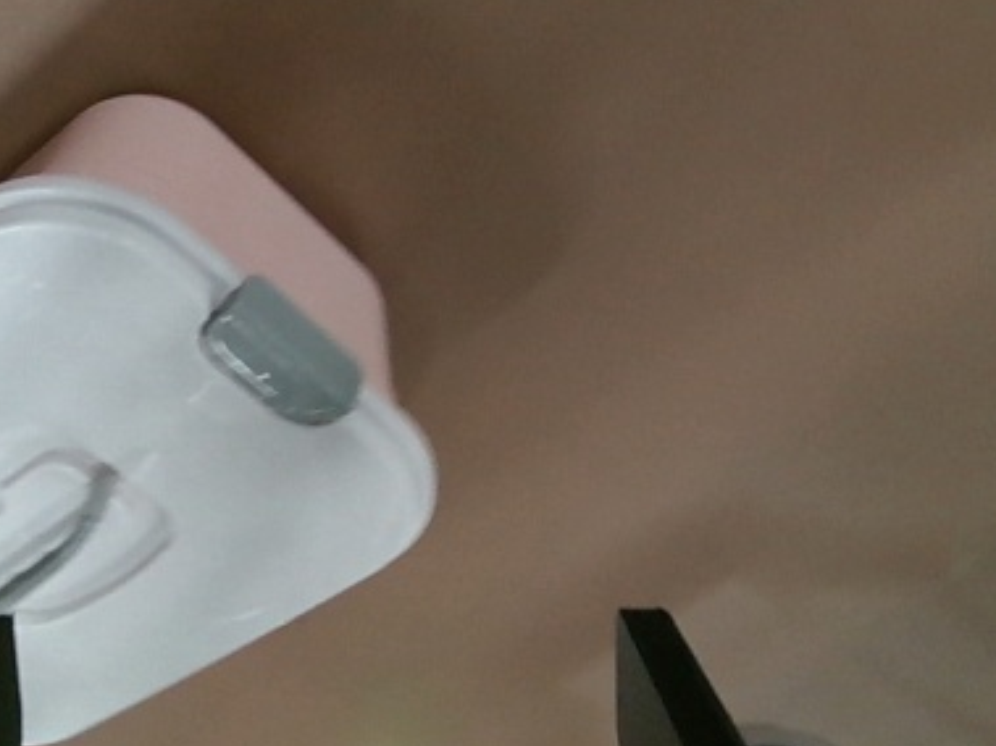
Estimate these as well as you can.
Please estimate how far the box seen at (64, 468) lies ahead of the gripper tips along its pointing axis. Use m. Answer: 0.251
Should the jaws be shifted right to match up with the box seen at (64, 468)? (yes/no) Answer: no
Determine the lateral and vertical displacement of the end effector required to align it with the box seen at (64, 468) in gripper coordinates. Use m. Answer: 0.118 to the left, 0.055 down
